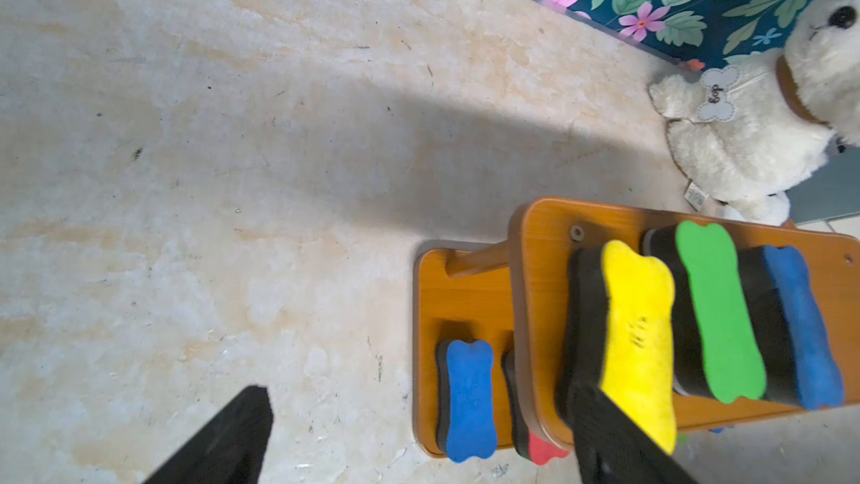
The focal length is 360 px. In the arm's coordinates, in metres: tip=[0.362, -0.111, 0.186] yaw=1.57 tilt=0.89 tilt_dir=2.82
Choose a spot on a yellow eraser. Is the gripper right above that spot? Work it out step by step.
Yellow eraser: pixel (635, 337)
Going straight down, the gripper lands at: (335, 367)
Error right in the picture ≈ 0.088 m
Error up in the picture ≈ 0.015 m
Picture right, in the arm's axes = (cos(yaw), sin(yaw)) = (cos(1.57), sin(1.57)) = (0.001, 1.000)
Picture up, in the arm's axes = (-sin(yaw), cos(yaw)) = (-1.000, 0.001)
Move = error right × picture right + error up × picture up = 0.088 × (0.001, 1.000) + 0.015 × (-1.000, 0.001) = (-0.015, 0.088) m
New position = tip + move = (0.362, -0.111) + (-0.015, 0.088) = (0.347, -0.023) m
Length of the move = √((-0.015)² + 0.088²) = 0.089 m
Lined up (within 0.02 m)? 0.089 ≥ 0.02, so no
